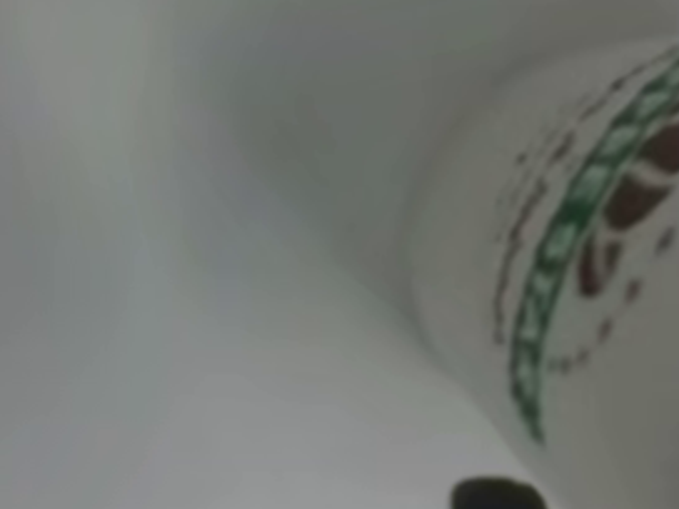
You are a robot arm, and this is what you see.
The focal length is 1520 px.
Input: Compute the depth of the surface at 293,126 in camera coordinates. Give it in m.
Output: 0.240
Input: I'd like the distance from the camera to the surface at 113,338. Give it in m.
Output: 0.238
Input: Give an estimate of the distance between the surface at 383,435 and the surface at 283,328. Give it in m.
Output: 0.026
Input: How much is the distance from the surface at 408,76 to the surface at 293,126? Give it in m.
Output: 0.020
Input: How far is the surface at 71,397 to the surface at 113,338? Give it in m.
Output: 0.011
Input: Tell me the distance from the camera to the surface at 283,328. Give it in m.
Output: 0.246
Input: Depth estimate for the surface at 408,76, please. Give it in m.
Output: 0.244
